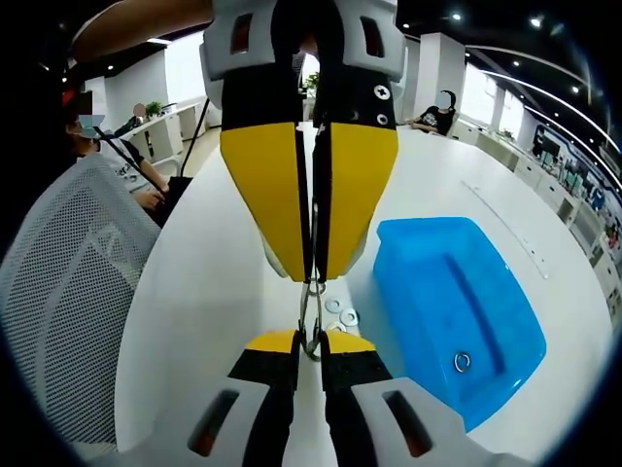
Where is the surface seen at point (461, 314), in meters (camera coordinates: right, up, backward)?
(0.140, -0.073, -0.147)

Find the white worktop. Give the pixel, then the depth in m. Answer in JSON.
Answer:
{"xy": [214, 291], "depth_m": 0.169}

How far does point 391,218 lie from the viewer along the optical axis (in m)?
0.255

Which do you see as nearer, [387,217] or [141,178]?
[387,217]

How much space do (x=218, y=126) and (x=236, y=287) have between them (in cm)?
480.9

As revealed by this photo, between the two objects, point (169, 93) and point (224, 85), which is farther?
point (169, 93)

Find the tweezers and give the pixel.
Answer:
[304,295]

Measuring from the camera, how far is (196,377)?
11.0 cm

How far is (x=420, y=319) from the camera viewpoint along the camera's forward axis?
0.106 meters

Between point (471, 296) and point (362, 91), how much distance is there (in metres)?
0.212

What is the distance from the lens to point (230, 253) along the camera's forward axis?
20.5cm

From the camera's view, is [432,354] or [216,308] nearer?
[432,354]

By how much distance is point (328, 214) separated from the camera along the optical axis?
0.059m

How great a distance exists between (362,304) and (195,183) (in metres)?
0.340

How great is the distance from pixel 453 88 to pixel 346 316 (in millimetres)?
4721

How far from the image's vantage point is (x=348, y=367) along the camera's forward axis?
0.069 meters

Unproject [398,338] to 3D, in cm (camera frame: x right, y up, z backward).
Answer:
(6.7, -7.8, -13.6)

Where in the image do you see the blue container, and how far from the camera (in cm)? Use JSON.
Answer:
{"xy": [458, 291], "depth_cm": 16.7}

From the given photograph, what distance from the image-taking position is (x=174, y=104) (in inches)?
112.99

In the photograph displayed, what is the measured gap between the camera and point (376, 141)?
0.052 meters
